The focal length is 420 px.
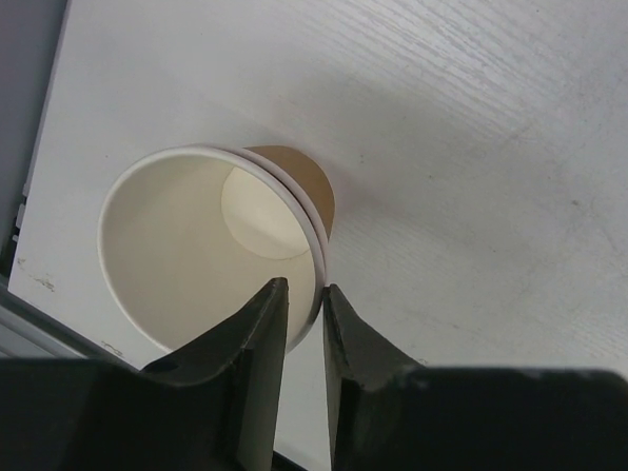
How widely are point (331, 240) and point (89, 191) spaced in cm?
16.6

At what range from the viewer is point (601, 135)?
201mm

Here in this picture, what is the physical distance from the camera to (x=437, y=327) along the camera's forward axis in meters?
0.255

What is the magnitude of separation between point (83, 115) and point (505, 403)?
291 mm

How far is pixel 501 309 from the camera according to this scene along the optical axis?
0.793 feet

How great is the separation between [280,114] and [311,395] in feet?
0.634

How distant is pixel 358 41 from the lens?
211mm

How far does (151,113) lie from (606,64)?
0.241m

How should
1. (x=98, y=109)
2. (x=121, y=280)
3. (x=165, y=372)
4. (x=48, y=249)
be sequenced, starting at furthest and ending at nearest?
(x=48, y=249) → (x=98, y=109) → (x=121, y=280) → (x=165, y=372)

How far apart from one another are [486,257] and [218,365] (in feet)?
0.645

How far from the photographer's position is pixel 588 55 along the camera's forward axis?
191 millimetres

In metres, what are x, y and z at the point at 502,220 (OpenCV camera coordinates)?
(0.103, -0.008, 0.225)

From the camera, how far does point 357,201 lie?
239mm

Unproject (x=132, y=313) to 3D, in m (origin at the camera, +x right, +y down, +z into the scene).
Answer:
(-0.072, 0.031, 0.163)

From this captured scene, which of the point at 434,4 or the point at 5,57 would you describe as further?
the point at 5,57

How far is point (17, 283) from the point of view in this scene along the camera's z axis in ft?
1.047

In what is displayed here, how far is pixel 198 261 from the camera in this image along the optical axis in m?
0.202

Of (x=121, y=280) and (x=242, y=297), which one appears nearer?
(x=121, y=280)

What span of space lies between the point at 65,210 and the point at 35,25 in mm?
114

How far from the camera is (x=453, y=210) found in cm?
22.9

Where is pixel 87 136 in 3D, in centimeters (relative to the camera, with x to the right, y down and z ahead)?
(-14.3, -6.3, 26.3)

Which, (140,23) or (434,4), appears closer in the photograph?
(434,4)

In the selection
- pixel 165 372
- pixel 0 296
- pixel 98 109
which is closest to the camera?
pixel 165 372
